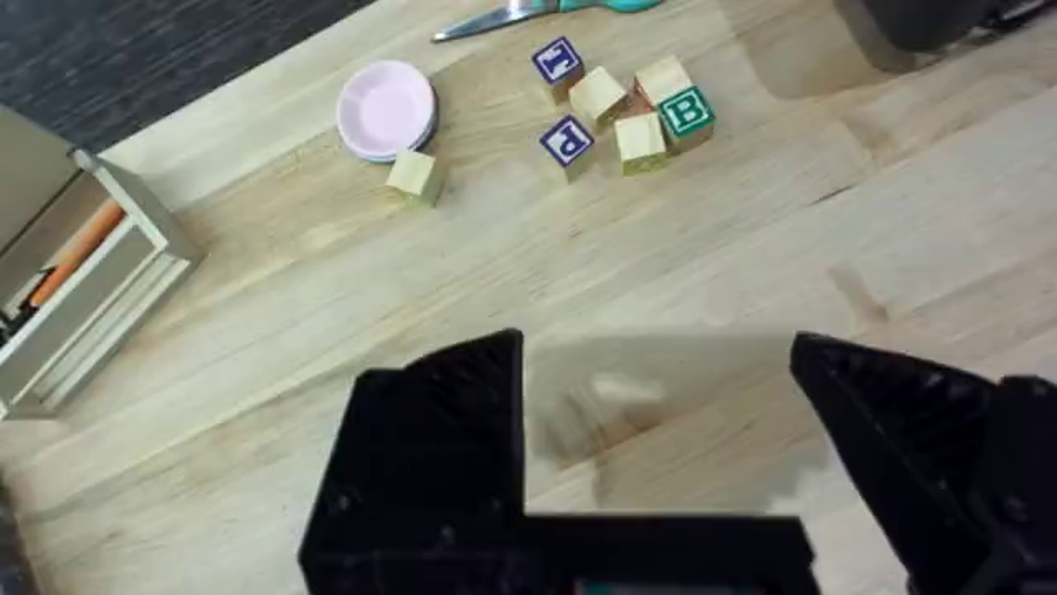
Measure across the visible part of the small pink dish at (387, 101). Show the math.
Physical size ≈ 8.0 cm
Edges: (342, 134), (429, 84)
Size in pixels = √((429 - 342)² + (134 - 84)²) = 100 px
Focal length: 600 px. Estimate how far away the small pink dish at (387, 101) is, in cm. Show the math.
Depth = focal length × physical size / size in pixels = 600 × 8.0 / 100 = 48.0 cm
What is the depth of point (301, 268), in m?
0.478
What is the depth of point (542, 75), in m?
0.434
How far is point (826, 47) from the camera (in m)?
0.430
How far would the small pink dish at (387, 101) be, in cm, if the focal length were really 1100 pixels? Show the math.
Depth = focal length × physical size / size in pixels = 1100 × 8.0 / 100 = 88.0 cm
